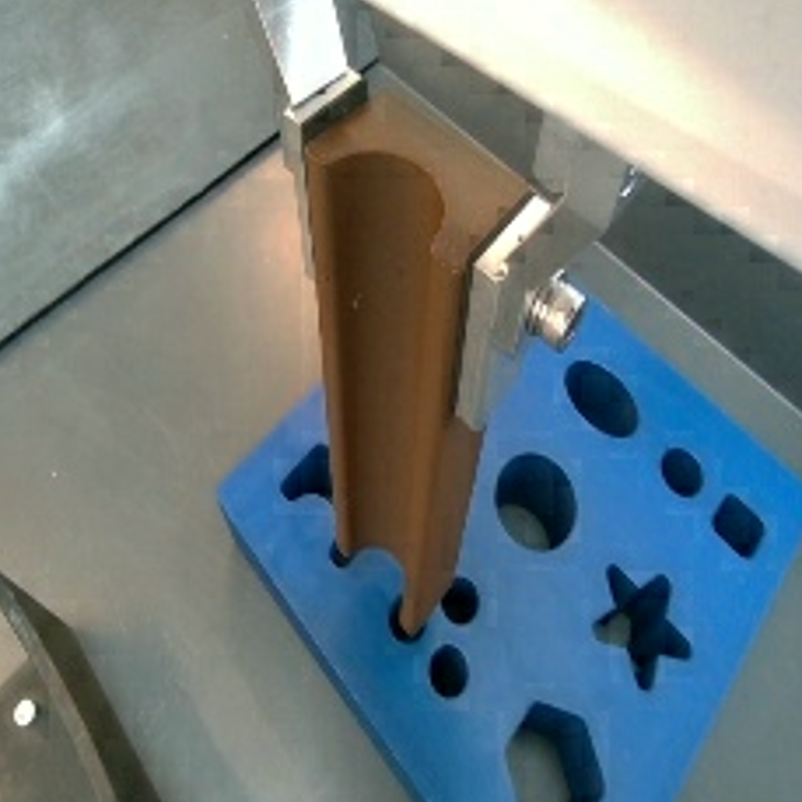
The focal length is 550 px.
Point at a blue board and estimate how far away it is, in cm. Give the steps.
Position in the image: (614, 502)
Edges: (359, 714), (752, 439)
Span in pixels = √((752 - 359)² + (714 - 439)²) = 480 px
True span ≈ 23.7 cm
Depth = focal length · true span / span in pixels = 550 · 23.7 / 480 = 27.2 cm
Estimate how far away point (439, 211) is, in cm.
11.9
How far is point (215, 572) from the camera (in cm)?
31.8
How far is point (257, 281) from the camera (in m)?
0.404
